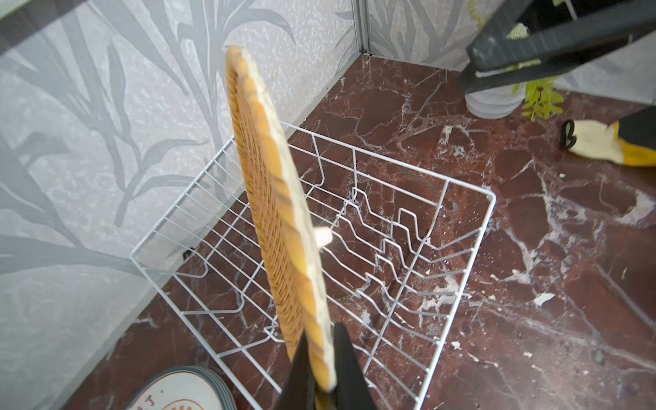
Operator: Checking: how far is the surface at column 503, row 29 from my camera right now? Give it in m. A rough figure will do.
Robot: about 0.11 metres
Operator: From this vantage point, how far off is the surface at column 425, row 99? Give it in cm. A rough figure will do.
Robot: about 54 centimetres
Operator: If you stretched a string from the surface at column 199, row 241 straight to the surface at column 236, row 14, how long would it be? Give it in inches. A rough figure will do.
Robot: about 17 inches
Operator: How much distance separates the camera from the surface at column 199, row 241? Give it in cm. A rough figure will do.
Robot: about 52 centimetres
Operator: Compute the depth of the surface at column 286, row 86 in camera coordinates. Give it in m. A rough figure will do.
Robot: about 0.58 metres
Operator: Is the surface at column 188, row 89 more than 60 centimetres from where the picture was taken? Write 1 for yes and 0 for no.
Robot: 0
